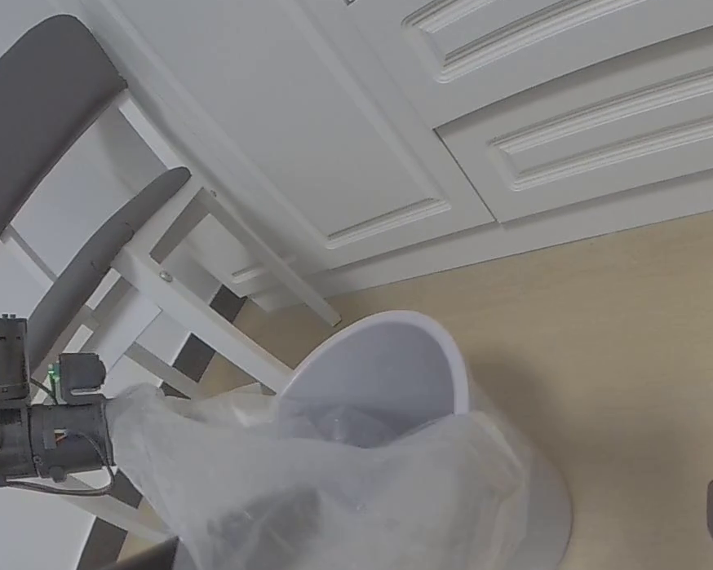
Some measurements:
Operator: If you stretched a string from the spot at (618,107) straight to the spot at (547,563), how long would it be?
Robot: 48.6 cm.
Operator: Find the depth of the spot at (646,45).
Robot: 30.9 cm.
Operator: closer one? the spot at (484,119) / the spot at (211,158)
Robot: The spot at (484,119).
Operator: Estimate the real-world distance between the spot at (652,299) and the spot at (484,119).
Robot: 30.7 cm.
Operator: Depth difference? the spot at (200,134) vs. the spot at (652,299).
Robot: 30.9 cm.
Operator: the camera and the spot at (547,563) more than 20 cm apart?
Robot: Yes.
